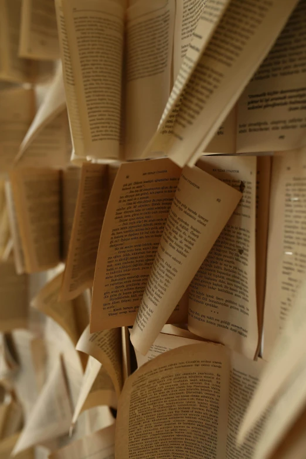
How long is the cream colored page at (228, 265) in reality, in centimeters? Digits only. 17.9
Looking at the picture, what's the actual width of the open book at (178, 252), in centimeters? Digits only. 20.2
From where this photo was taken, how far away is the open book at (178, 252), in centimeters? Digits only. 52.4
